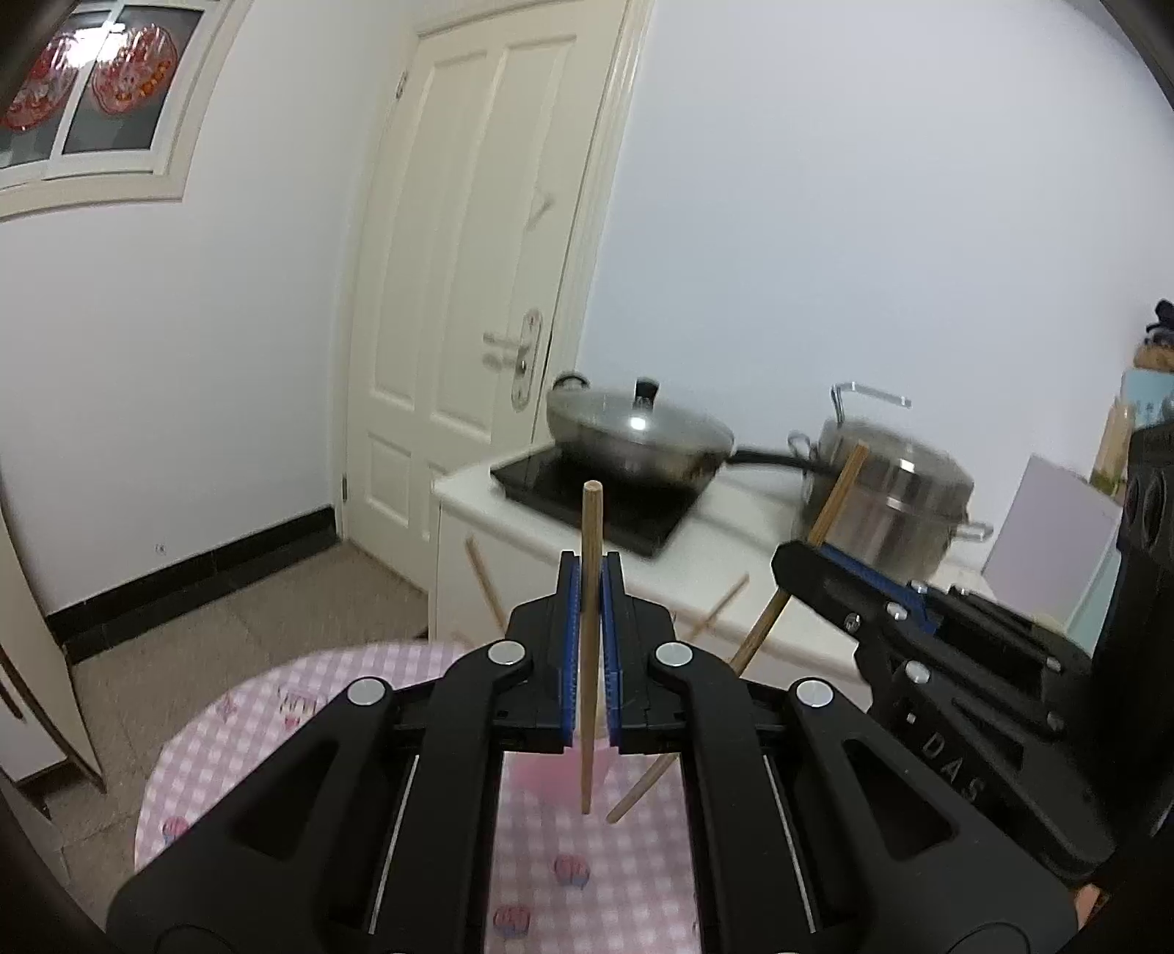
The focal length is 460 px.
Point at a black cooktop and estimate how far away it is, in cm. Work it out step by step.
Pixel: (642, 518)
Opposite edges: (495, 468), (676, 526)
Size in pixels = √((676 − 495)² + (526 − 468)²) = 190 px
Actual size ≈ 27.2 cm
Depth = focal length × actual size ÷ size in pixels = 460 × 27.2 ÷ 190 = 65.9 cm
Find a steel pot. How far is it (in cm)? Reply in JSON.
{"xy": [902, 514], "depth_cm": 49.4}
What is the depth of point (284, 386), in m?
1.286
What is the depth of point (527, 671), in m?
0.075
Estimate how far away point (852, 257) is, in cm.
71.9
